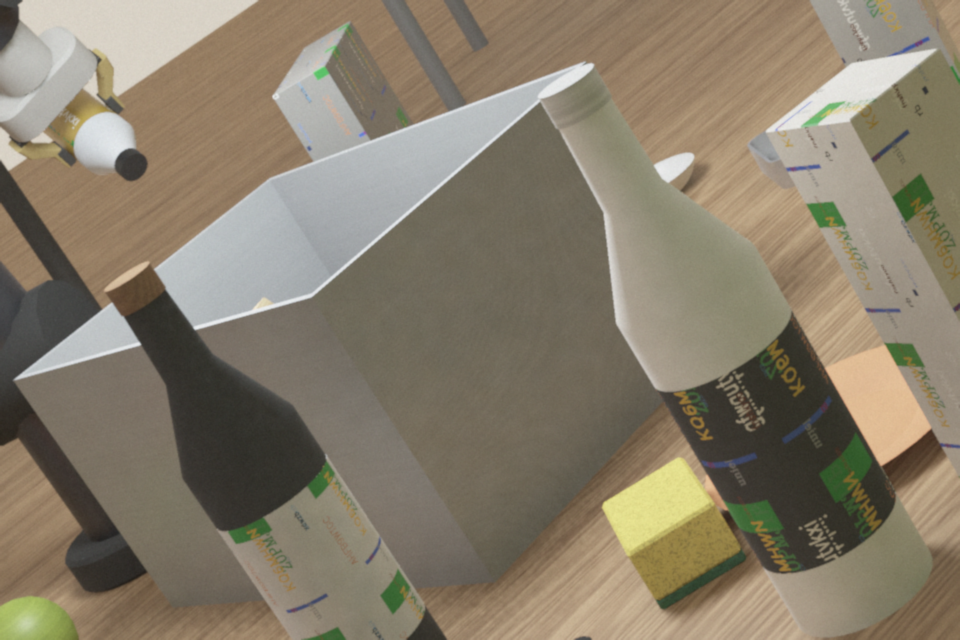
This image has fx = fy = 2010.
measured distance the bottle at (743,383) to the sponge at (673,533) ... 0.19 meters
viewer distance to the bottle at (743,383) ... 0.94 meters
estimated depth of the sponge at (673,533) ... 1.10 meters
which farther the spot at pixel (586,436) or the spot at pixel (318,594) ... the spot at pixel (586,436)
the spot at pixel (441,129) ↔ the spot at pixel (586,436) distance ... 0.30 meters
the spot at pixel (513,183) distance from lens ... 1.34 meters
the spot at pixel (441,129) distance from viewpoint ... 1.53 meters
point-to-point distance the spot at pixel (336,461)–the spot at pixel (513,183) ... 0.22 meters
